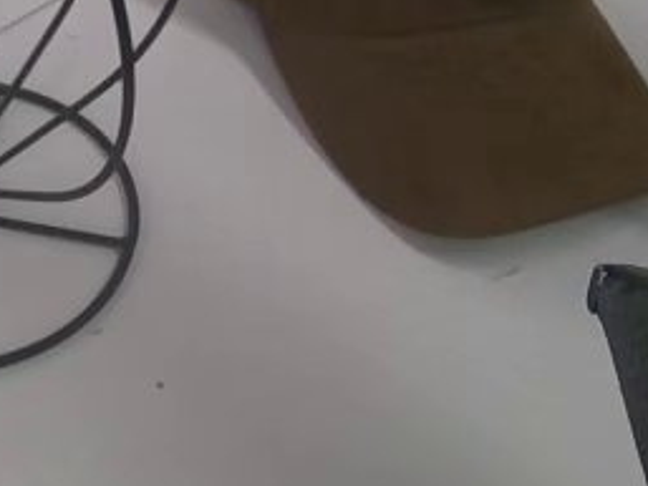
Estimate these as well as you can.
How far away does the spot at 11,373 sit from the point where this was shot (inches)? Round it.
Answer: 11 in
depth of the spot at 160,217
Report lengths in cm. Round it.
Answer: 33 cm
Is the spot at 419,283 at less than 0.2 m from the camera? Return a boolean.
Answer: False
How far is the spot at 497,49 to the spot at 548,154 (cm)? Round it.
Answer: 4 cm
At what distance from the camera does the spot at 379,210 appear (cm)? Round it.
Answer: 35 cm
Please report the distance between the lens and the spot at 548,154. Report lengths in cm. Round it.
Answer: 36 cm
